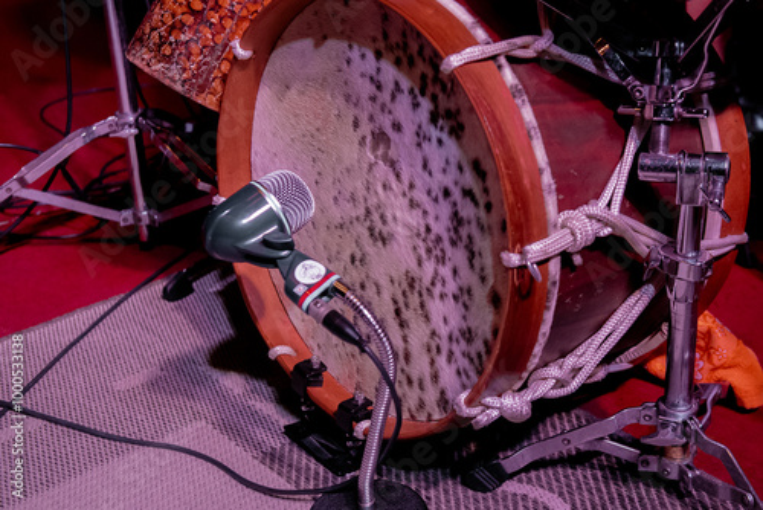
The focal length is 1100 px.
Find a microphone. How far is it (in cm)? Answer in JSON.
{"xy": [275, 245], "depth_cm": 108.6}
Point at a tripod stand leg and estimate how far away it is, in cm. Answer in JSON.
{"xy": [560, 445], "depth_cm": 124.7}
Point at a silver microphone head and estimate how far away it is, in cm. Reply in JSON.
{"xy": [290, 196], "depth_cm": 114.4}
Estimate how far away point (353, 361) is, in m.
1.374
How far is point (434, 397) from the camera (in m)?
1.255
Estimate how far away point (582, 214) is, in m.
1.090
